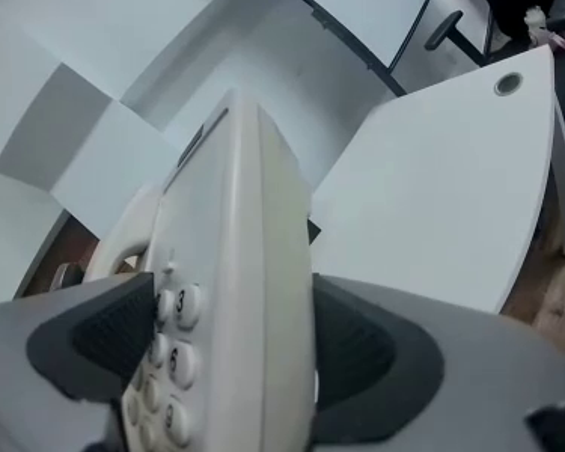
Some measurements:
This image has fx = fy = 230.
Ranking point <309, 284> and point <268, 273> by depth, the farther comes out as point <309, 284>.
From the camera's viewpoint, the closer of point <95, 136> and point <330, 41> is point <95, 136>.
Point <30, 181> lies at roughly 44.9 centimeters from the camera.
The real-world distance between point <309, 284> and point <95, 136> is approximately 78.7 centimeters.
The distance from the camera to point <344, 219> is 57.7 centimeters.
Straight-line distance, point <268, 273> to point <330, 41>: 113.9 centimeters.
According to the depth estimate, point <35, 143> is 39.4 centimeters from the camera.
